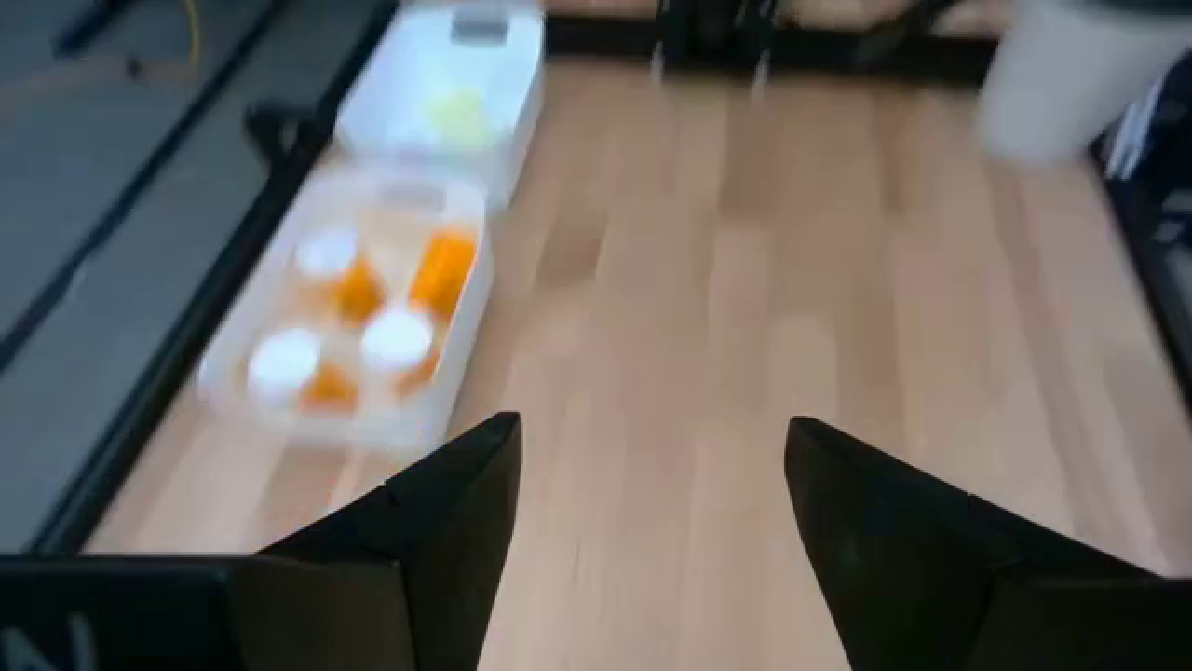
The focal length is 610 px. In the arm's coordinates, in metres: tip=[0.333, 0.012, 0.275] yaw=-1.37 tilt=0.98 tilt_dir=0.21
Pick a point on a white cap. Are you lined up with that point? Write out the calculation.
White cap: pixel (399, 334)
Going straight down, the gripper lands: below the image
Offset right in the image ≈ -0.144 m
Offset up in the image ≈ 0.180 m
Image right, in the arm's axes = (cos(yaw), sin(yaw)) = (cos(-1.37), sin(-1.37)) = (0.199, -0.980)
Image up, in the arm's axes = (-sin(yaw), cos(yaw)) = (0.980, 0.199)
Move = offset right × image right + offset up × image up = -0.144 × (0.199, -0.980) + 0.180 × (0.980, 0.199) = (0.148, 0.177) m
Goal = tip + move = (0.333, 0.012) + (0.148, 0.177) = (0.481, 0.189) m
Distance to move = √(0.148² + 0.177²) = 0.231 m
Lined up (within 0.02 m)? 0.231 ≥ 0.02, so no
